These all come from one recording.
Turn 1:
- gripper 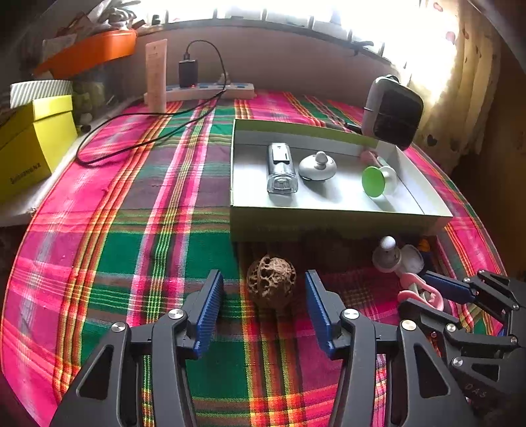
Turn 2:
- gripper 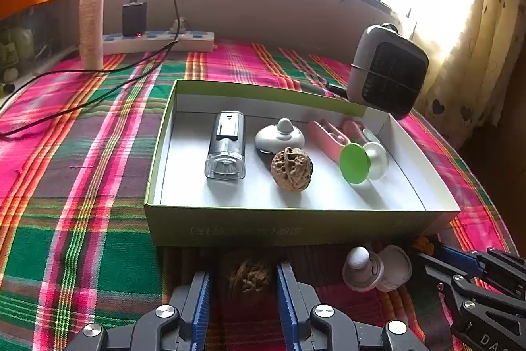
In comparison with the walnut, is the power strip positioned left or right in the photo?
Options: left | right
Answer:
left
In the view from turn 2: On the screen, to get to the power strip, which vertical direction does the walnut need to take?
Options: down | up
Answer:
up
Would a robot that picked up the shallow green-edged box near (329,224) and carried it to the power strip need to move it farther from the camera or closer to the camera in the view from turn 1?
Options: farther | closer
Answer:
farther
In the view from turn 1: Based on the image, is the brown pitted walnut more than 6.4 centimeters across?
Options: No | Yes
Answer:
No
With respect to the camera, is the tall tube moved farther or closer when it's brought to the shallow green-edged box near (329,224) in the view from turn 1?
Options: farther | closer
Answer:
closer
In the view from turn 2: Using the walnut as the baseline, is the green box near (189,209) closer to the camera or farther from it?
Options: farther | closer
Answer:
closer
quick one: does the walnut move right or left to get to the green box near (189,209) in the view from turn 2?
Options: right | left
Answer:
left
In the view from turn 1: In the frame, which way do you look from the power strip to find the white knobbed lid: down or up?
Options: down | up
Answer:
down
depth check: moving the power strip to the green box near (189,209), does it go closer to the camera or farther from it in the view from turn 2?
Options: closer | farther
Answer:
closer
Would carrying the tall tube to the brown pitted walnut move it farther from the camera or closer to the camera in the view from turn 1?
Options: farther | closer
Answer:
closer
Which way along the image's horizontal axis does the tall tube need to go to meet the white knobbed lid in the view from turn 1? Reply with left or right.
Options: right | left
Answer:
right
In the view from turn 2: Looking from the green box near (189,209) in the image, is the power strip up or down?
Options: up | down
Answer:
up
